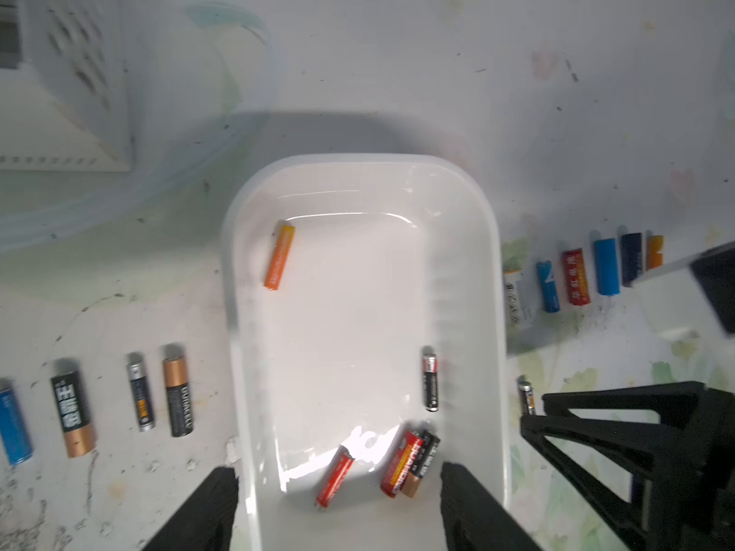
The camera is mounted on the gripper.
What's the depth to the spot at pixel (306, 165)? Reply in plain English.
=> 167 mm from the camera.
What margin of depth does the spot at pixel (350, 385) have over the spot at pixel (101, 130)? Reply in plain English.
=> 75 mm, approximately.
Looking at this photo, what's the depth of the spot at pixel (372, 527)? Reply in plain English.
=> Its depth is about 221 mm.
